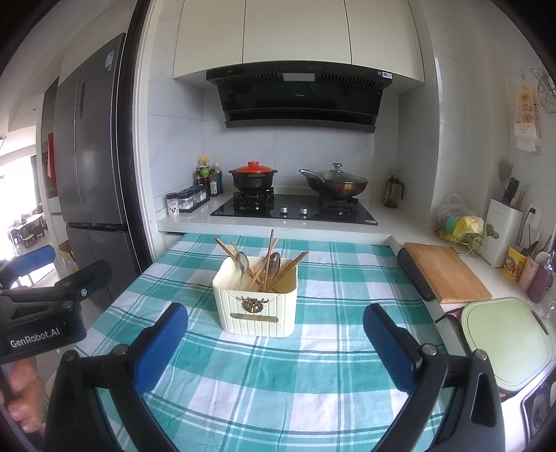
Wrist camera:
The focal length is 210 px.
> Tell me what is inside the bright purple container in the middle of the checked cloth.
The container on the checked cloth is cream, not purple, and it holds long-handled utensils.
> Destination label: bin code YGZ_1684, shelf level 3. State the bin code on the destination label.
The bin code is YGZ_1684.
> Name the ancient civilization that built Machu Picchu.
Machu Picchu was built by the Inca.
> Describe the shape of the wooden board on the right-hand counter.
The wooden board is a flat rectangle.
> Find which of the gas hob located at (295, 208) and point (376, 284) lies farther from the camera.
the gas hob located at (295, 208)
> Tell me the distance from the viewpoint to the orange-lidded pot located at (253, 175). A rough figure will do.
~100 cm
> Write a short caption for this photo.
A robot's two grippers reach over a checked cloth in a bright kitchen with a stove and a range hood.
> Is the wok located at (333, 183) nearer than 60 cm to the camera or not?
no
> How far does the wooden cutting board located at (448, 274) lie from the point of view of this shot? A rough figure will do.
~47 cm
